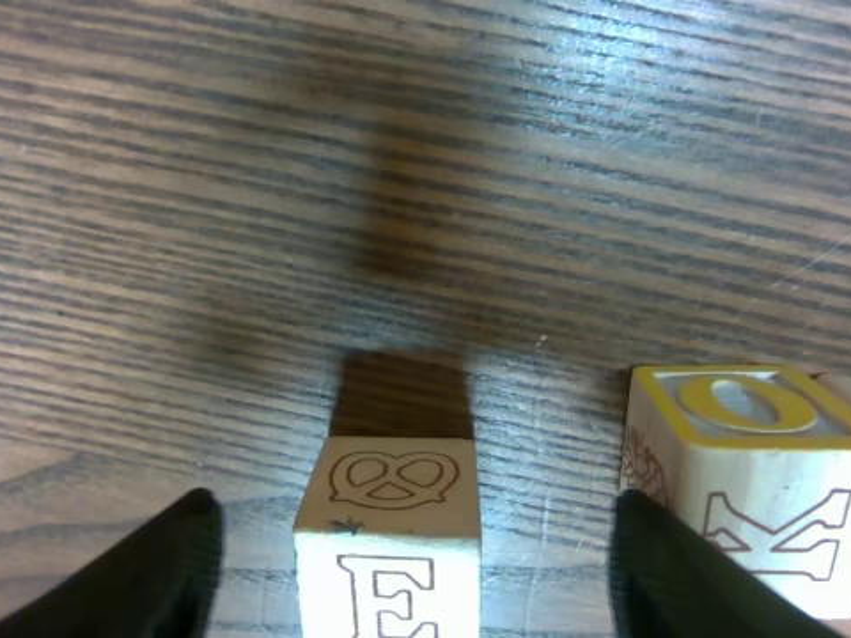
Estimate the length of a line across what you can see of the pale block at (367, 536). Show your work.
Real span: about 2.9 cm
Edge pixels: (295, 536), (479, 536)
Apparent span = 479 - 295 = 184 px
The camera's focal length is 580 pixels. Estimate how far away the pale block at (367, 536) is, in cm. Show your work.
Distance from the camera = focal length * real span / apparent span = 580 * 2.9 / 184 = 9.1 cm
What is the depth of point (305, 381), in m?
0.115
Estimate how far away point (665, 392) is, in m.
0.098
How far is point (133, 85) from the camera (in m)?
0.099
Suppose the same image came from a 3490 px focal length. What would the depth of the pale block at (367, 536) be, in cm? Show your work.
Distance from the camera = focal length * real span / apparent span = 3490 * 2.9 / 184 = 55.0 cm
